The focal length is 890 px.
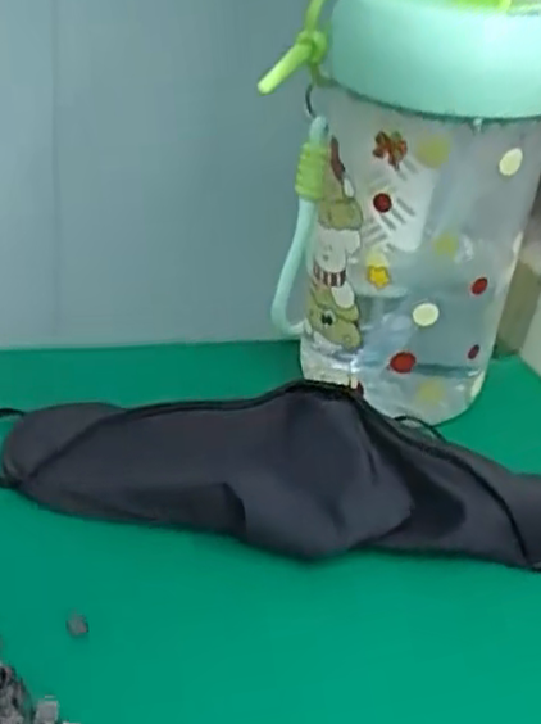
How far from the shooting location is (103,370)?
414mm

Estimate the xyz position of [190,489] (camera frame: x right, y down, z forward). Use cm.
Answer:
(-2.7, 4.3, 29.9)

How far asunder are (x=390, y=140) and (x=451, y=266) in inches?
2.22

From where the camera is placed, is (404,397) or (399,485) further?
(404,397)

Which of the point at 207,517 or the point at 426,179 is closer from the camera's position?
the point at 207,517

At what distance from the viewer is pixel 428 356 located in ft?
1.290

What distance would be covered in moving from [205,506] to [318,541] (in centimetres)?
4.0

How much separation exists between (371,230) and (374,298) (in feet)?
0.096

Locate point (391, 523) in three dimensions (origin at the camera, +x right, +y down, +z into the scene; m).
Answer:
(0.042, 0.056, 0.309)

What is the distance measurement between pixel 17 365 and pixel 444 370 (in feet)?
0.630

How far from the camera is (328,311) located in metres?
0.366

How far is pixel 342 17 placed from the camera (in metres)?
0.343

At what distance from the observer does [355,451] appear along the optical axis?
0.322m

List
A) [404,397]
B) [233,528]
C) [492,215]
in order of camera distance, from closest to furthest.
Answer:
[233,528], [492,215], [404,397]

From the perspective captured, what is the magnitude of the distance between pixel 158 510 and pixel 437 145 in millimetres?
156

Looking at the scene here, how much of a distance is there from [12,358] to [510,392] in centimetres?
23.1

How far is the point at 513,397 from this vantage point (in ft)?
1.385

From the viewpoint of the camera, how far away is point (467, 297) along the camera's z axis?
1.184 feet

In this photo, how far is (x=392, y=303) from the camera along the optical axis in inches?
15.25

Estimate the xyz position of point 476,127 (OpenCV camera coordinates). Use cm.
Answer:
(7.0, -8.0, 32.2)

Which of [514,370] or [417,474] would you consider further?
[514,370]

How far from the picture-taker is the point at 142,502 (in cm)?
30.7

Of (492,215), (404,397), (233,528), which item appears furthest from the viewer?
(404,397)
